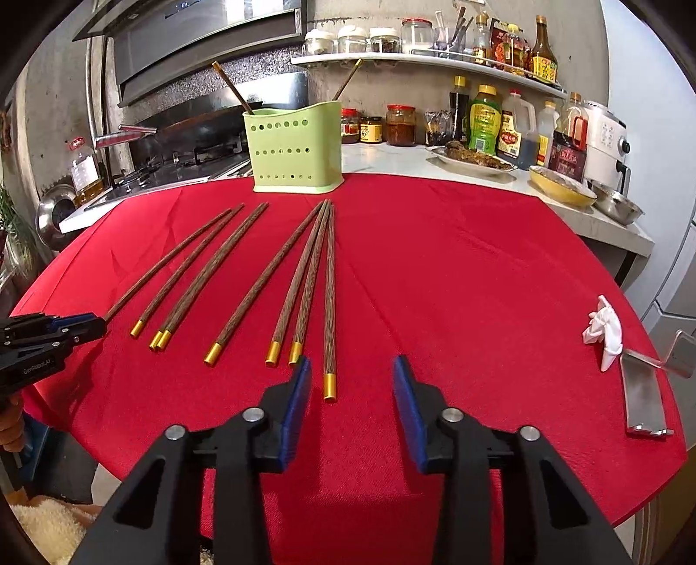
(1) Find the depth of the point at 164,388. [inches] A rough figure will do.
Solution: 5 inches
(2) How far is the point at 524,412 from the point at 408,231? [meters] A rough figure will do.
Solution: 0.21 meters
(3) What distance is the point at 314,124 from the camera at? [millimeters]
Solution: 299 millimeters
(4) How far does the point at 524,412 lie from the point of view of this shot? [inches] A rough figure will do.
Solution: 5 inches
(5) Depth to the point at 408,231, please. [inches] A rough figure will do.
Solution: 11 inches
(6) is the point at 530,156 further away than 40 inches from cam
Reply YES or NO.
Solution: NO
